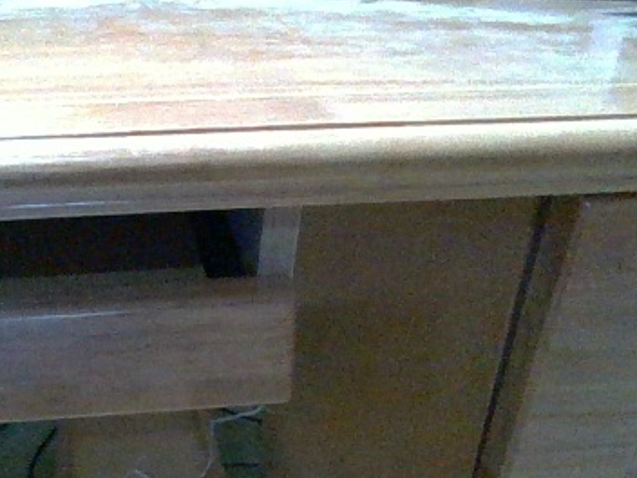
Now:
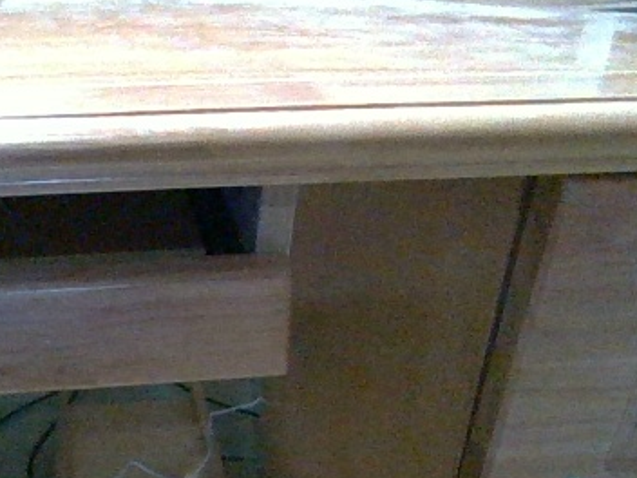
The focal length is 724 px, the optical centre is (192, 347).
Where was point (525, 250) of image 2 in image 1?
[539, 271]
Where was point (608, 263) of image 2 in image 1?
[627, 284]
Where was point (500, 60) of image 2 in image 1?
[512, 71]
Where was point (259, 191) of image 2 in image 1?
[262, 212]
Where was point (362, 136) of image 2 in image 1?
[370, 157]
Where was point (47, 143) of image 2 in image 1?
[37, 166]
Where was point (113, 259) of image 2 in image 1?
[108, 283]
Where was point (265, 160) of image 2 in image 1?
[267, 182]
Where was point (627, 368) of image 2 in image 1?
out of view
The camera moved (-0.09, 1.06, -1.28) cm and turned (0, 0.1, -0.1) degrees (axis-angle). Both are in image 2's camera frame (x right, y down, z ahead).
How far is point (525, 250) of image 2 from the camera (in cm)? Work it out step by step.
In image 1: (539, 271)
Lens distortion: small
Without the rotation = (539, 271) rotated by (0, -0.1, 0.1) degrees = (538, 272)
Parallax in y = 272 - 250 = 22 px
Pixels from centre = 272 - 347 = -75 px
Depth = (focal length * move down - pixels from centre * move ahead) / parallax = (724 * 1.06 - (-75) * (-1.28)) / 22 = (767.44 - 96) / 22 = 671.44 / 22 = 30.5 cm
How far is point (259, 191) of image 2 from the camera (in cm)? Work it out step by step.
In image 1: (262, 212)
Lens distortion: small
Without the rotation = (262, 212) rotated by (0, -0.1, 0.1) degrees = (261, 212)
Parallax in y = 212 - 191 = 21 px
Pixels from centre = 212 - 347 = -135 px
Depth = (focal length * move down - pixels from centre * move ahead) / parallax = (724 * 1.06 - (-135) * (-1.28)) / 21 = (767.44 - 172.8) / 21 = 594.64 / 21 = 28.3 cm
